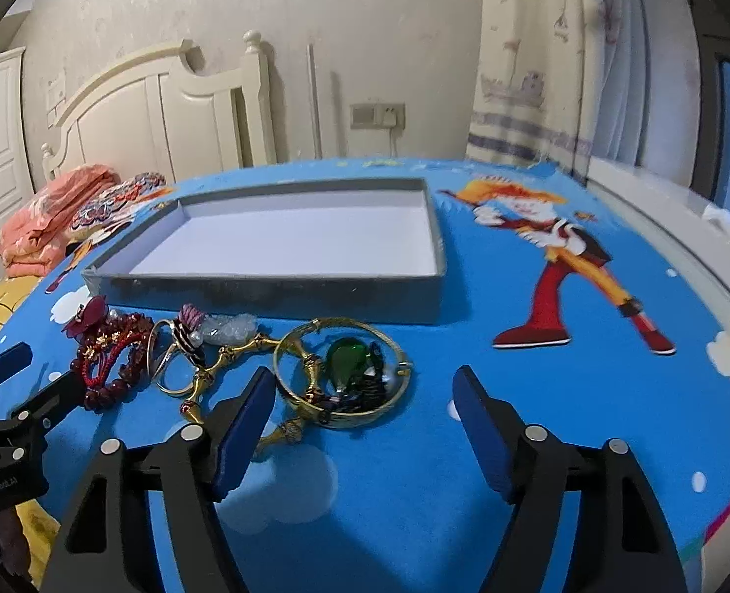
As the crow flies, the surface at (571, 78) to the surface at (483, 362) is 0.513 m.
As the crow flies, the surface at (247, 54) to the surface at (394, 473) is 1.080 m.
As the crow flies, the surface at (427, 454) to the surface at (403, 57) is 1.023 m.
